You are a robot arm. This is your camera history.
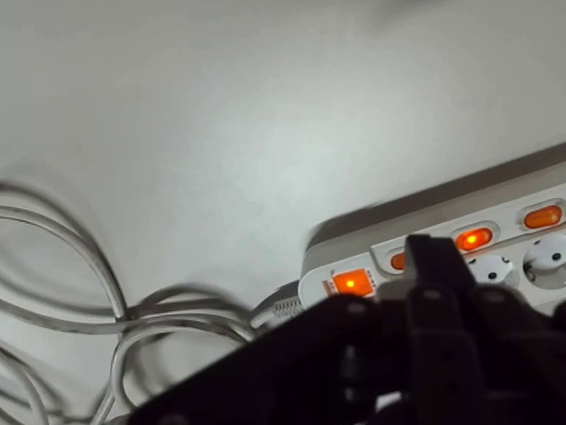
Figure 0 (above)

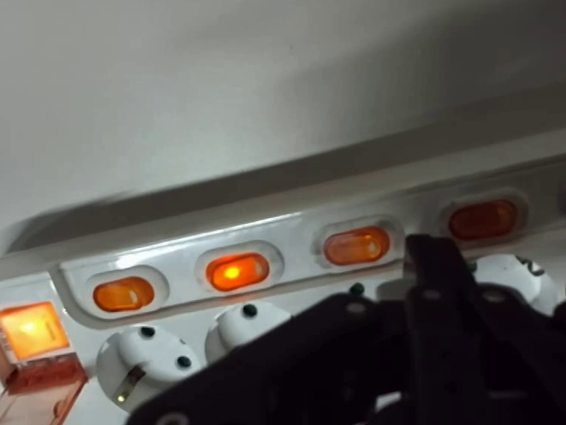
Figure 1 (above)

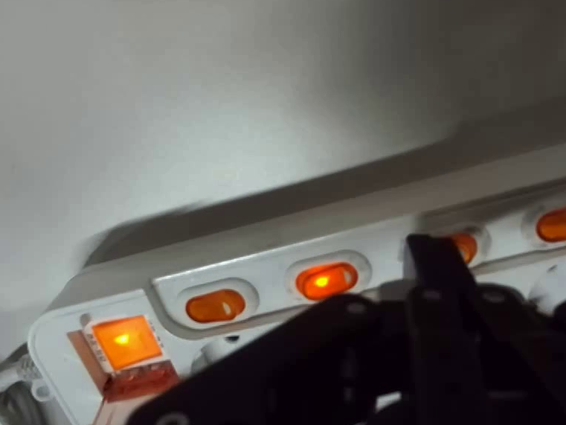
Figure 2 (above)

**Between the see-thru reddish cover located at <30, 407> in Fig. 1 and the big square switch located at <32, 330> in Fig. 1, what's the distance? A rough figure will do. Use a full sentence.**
From the see-thru reddish cover located at <30, 407> in Fig. 1 to the big square switch located at <32, 330> in Fig. 1 it is 3cm.

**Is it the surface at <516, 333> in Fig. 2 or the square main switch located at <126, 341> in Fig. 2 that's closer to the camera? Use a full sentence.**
Between the surface at <516, 333> in Fig. 2 and the square main switch located at <126, 341> in Fig. 2, the one more in the foreground is the surface at <516, 333> in Fig. 2.

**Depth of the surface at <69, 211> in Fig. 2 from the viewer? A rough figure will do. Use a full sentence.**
Along the camera's viewing axis, the surface at <69, 211> in Fig. 2 is 23cm out.

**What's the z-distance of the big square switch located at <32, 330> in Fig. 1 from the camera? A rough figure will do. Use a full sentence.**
The range from the camera to the big square switch located at <32, 330> in Fig. 1 is 21cm.

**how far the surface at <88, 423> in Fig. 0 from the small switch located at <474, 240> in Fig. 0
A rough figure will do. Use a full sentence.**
The real-world distance between the surface at <88, 423> in Fig. 0 and the small switch located at <474, 240> in Fig. 0 is approximately 36cm.

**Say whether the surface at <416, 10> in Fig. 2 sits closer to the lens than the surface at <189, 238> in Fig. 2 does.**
Yes

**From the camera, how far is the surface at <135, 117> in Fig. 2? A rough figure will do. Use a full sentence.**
From the lens, the surface at <135, 117> in Fig. 2 is about 21cm away.

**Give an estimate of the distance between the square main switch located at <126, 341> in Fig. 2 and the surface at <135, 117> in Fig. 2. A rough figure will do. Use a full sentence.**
The real-world distance between the square main switch located at <126, 341> in Fig. 2 and the surface at <135, 117> in Fig. 2 is approximately 8cm.

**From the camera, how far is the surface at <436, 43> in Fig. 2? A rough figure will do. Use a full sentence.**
The surface at <436, 43> in Fig. 2 sits 19cm from the camera.

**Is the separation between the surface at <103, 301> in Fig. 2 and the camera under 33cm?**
Yes

